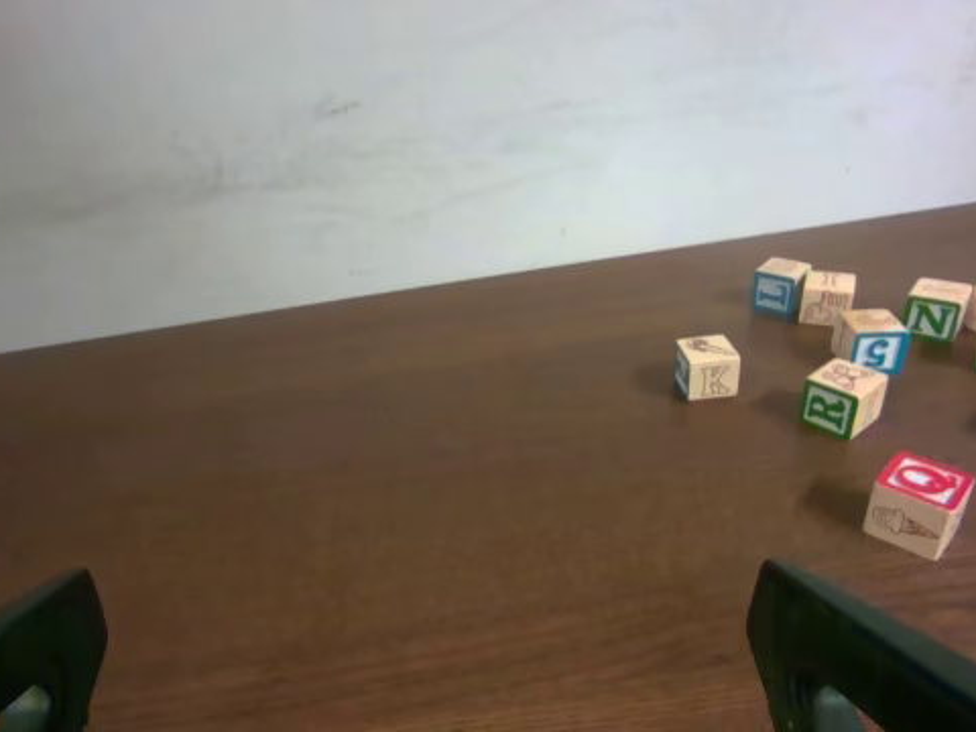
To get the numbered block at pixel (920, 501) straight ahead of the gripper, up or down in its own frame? down
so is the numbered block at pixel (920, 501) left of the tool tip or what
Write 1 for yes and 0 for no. 0
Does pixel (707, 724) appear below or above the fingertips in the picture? below
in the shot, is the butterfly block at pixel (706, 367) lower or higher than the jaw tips higher
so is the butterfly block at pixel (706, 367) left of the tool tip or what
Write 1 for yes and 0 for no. 0
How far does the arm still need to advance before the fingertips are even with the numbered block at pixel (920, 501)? 158 mm
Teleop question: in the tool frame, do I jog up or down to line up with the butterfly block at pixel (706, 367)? down
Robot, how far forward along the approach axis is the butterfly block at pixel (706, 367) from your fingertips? 290 mm
